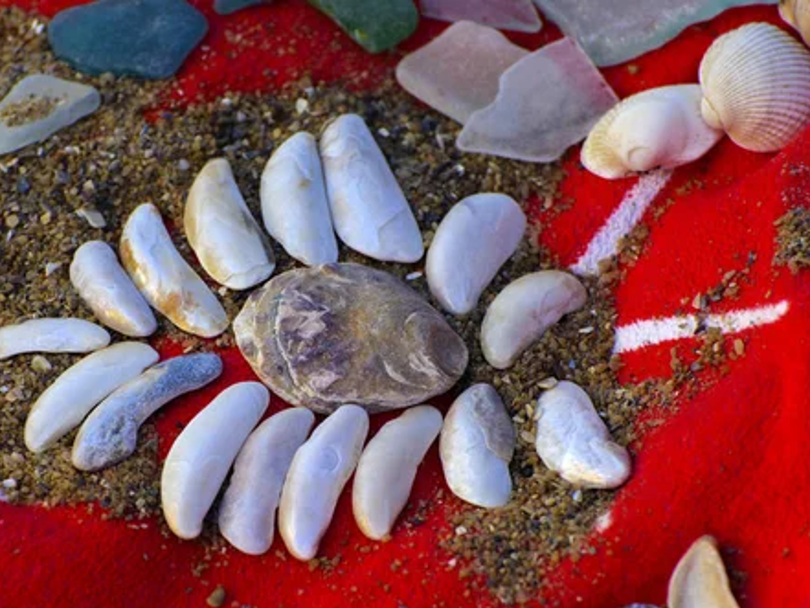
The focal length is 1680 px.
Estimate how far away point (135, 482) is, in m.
0.299
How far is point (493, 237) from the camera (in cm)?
32.1
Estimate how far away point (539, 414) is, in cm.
30.2
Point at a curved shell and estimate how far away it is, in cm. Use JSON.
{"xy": [649, 133], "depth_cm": 31.8}
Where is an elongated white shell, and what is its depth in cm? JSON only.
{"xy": [208, 454], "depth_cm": 29.7}
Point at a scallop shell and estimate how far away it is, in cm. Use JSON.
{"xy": [761, 87], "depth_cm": 31.1}
